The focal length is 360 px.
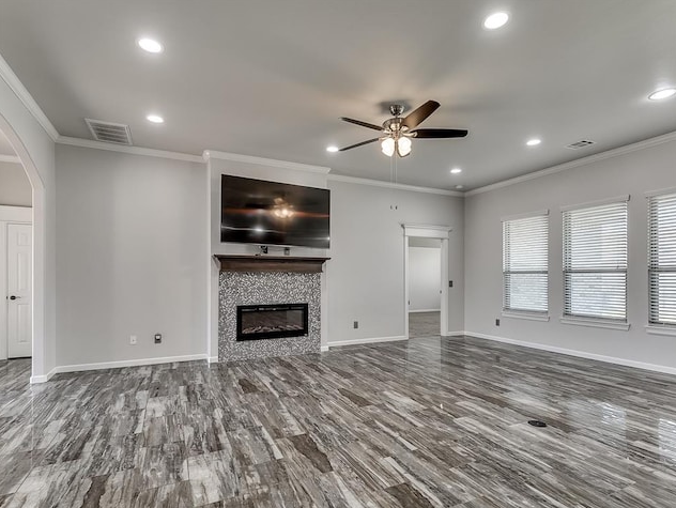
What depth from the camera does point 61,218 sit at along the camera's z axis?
4683 millimetres

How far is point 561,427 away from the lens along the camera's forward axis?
119 inches

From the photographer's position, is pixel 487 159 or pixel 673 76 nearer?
pixel 673 76

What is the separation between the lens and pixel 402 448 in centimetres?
264

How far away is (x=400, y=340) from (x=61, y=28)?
631 centimetres

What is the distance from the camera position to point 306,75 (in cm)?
315

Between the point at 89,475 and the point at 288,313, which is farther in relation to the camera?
the point at 288,313

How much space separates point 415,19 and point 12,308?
6.61m

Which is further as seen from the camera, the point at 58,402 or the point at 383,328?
the point at 383,328

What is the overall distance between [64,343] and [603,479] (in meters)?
5.77

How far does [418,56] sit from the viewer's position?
9.40 feet

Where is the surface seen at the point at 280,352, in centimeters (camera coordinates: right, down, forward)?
(-90, 155, 560)

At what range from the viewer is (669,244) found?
180 inches

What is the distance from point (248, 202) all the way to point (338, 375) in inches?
110

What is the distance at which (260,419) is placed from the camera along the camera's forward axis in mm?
3166

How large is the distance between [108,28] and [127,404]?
3.28m

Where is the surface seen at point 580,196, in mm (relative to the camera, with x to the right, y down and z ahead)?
(3806, -907, 5598)

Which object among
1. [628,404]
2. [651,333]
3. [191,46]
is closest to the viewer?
[191,46]

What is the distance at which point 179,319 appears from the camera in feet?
17.2

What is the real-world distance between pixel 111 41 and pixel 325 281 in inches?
166

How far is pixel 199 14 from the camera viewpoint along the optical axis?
7.84 feet

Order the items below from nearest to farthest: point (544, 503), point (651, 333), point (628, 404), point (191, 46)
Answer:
point (544, 503) < point (191, 46) < point (628, 404) < point (651, 333)

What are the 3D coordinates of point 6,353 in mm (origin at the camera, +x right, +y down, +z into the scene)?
(-4934, 1483, 5307)
